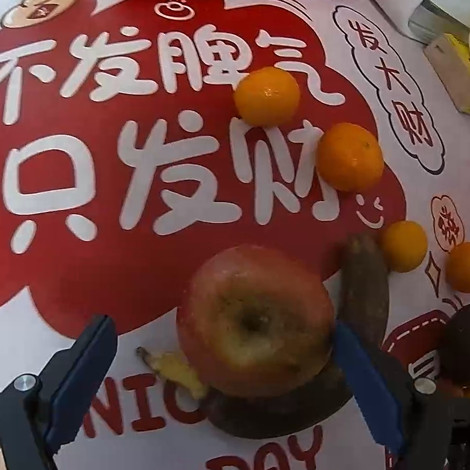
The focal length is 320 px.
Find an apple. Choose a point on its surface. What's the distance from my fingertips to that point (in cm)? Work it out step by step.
Where the fingertips would meet: pixel (220, 318), depth ≈ 13.1 cm
Apple: pixel (255, 315), depth ≈ 10.8 cm
Forward = object depth - fingertip depth = 10.8 - 13.1 = -2.3 cm
Right of the fingertips ≈ 1.2 cm
Down from the fingertips ≈ -0.7 cm
Distance = √(forward² + right² + down²) = √((-2.3)² + 1.2² + (-0.7)²) = 2.7 cm
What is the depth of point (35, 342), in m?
0.137
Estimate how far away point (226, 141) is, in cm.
19.0
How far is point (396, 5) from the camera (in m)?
0.261
